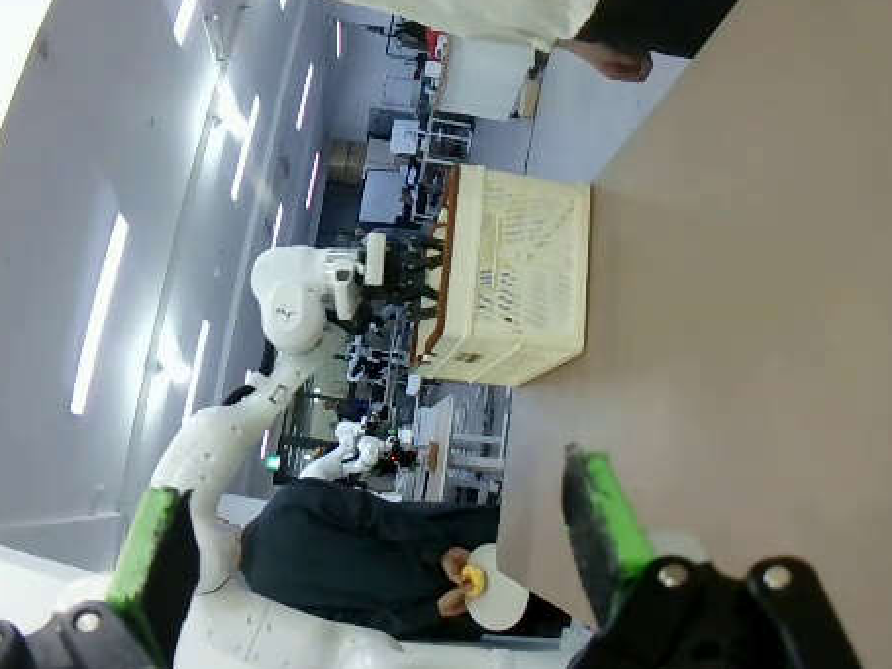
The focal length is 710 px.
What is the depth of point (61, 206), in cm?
301.8
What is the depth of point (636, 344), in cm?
75.8
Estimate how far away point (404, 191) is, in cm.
492.4
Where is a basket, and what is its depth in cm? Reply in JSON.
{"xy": [510, 322], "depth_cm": 92.1}
